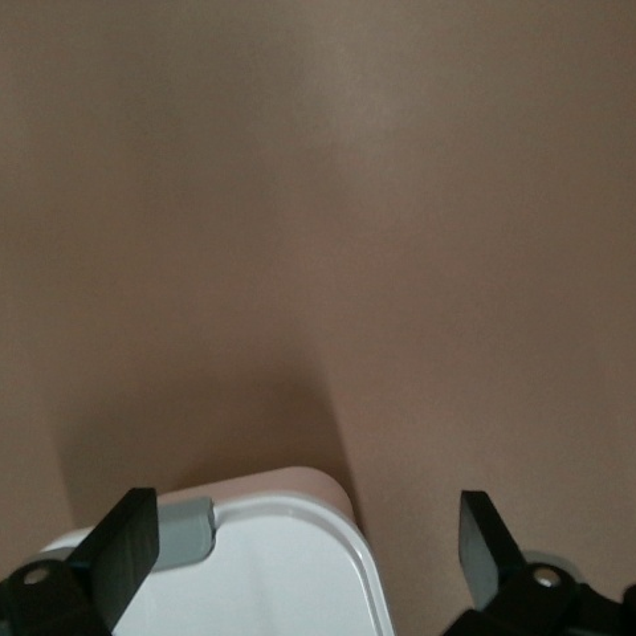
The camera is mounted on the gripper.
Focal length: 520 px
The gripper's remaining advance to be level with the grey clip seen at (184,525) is 122 millimeters.
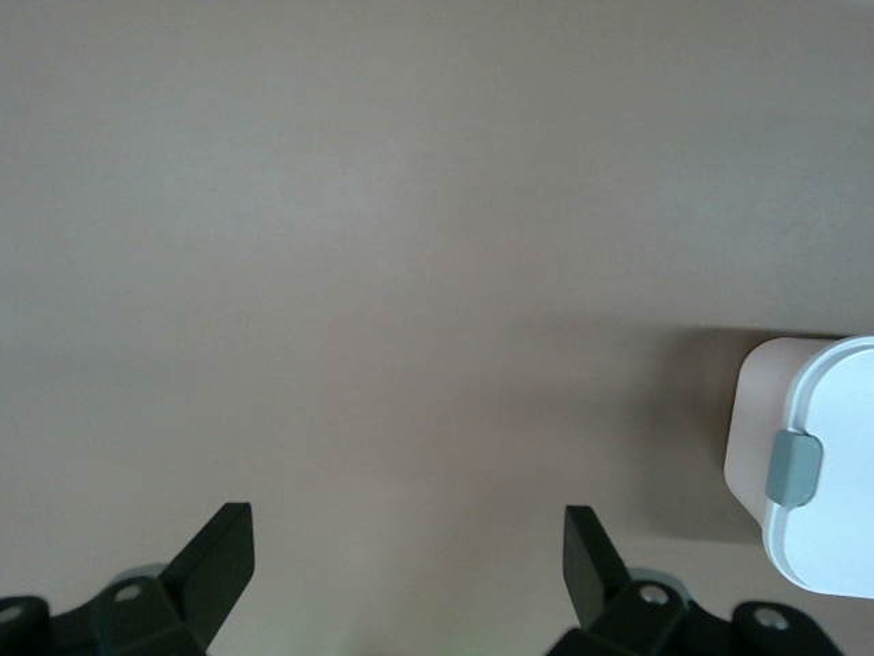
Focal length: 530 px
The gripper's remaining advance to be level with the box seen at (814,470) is 278 millimeters.
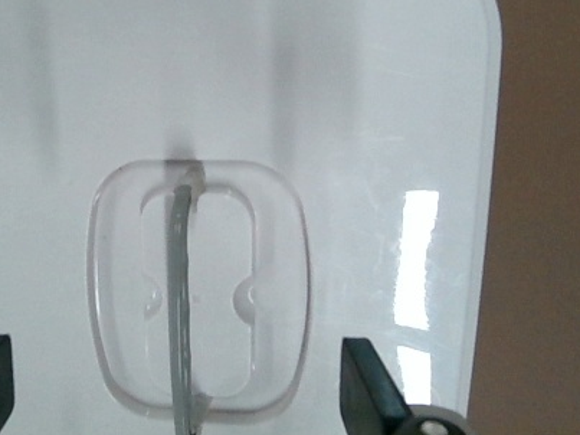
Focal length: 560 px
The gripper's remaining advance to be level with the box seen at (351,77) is 58 millimeters.
